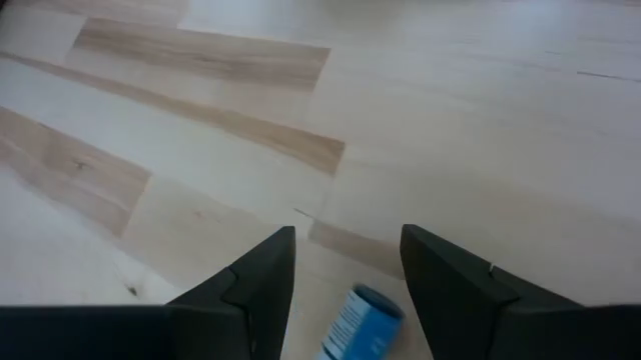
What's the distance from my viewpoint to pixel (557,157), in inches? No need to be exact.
4 in.
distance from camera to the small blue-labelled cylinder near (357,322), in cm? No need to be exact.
10 cm.
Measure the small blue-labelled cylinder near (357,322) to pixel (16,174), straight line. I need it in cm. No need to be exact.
25 cm.
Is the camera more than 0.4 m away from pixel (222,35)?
Nope.
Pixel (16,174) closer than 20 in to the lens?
Yep.
